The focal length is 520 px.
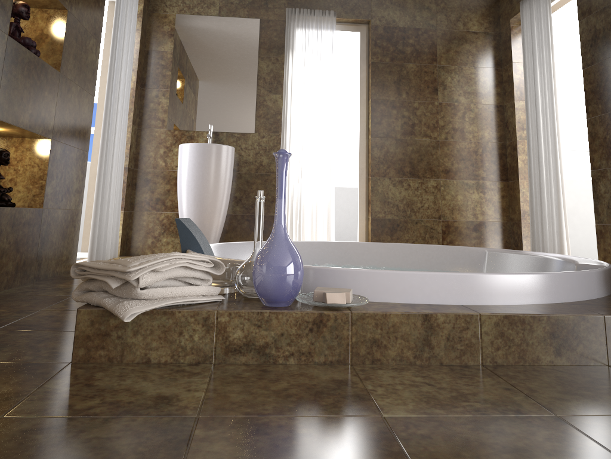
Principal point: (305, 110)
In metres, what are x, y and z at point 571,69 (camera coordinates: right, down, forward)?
(2.34, -0.37, 4.53)

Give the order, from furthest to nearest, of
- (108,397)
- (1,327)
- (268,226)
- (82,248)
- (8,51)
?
(268,226)
(82,248)
(8,51)
(1,327)
(108,397)

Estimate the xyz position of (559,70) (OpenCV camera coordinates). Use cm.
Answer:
(226, -36, 458)

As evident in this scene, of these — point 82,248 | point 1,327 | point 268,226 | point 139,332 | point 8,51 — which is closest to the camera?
point 139,332

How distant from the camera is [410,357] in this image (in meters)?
1.29

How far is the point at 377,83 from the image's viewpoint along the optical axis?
4.78 meters

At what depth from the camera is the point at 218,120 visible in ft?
15.0

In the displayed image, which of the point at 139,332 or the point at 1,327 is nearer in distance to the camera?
the point at 139,332

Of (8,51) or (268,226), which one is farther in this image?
(268,226)

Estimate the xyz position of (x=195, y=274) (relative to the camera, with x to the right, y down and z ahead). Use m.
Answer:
(-0.29, 0.43, 1.35)

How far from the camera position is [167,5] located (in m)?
4.75

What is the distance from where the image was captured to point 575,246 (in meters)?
4.27

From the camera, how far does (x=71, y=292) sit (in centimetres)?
226

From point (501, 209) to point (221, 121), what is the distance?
2.64 meters

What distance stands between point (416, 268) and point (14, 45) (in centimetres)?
238

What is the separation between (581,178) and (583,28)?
1375mm

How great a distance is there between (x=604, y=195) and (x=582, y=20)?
1.24 m

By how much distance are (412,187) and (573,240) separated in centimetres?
137

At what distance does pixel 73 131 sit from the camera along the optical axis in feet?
9.78

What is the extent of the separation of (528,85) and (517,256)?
2172mm

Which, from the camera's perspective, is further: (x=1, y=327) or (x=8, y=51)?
(x=8, y=51)

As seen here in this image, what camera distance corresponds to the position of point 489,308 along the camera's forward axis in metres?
1.39

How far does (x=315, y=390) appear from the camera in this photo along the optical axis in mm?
1072
